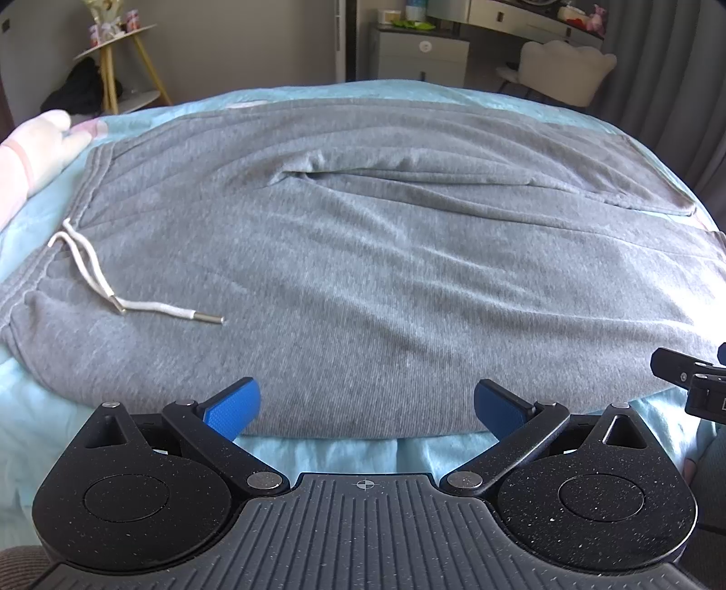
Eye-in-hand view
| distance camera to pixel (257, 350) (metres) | 0.207 |
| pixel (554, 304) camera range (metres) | 0.242 |
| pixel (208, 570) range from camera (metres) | 0.036 |
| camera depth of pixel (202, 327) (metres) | 0.213 |
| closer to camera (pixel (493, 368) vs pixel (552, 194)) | pixel (493, 368) |
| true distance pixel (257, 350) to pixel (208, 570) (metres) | 0.176 |
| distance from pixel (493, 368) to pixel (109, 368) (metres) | 0.266 |
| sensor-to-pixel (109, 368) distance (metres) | 0.188 |
